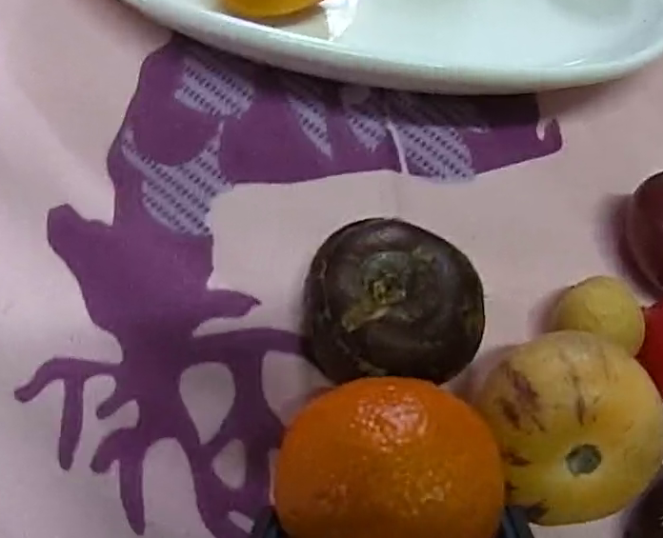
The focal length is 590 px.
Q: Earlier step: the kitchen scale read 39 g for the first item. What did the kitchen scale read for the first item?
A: 39 g
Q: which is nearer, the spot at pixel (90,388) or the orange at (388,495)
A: The orange at (388,495).
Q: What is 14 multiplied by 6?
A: 84
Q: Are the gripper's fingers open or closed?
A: Open, with fingers apart
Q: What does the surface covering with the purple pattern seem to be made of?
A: It seems to be made of fabric.
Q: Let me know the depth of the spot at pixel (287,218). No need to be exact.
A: Approximately 0.16 meters.
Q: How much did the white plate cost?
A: I can't tell the plate's price from a photo.
